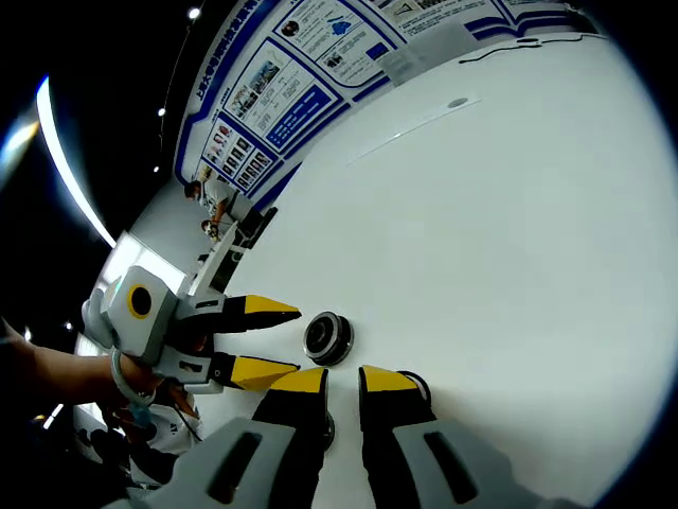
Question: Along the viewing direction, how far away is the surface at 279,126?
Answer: Around 223 cm.

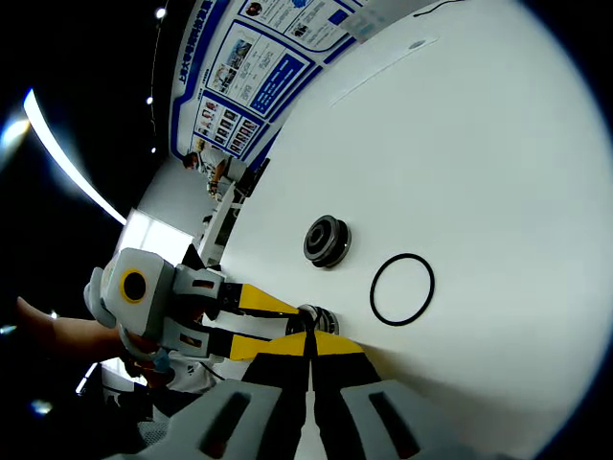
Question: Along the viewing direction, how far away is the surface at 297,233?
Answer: Around 24 cm.

